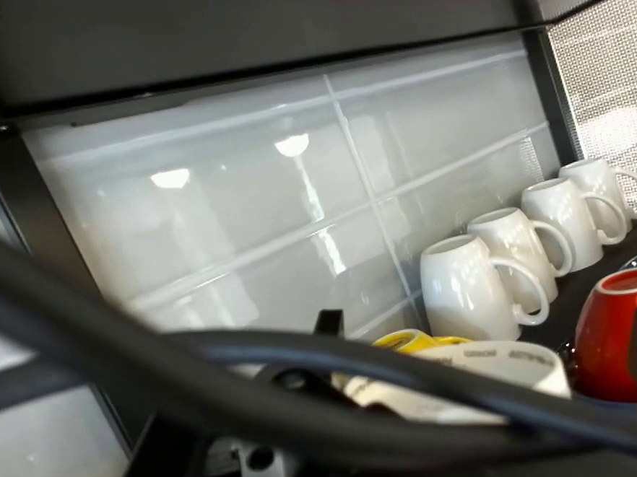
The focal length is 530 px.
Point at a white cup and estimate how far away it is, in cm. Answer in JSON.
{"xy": [471, 311], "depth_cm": 47.7}
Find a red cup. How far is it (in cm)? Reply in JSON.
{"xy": [629, 289], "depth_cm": 32.0}
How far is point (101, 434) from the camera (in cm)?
33.6
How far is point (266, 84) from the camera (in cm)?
42.7
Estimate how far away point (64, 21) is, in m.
0.250
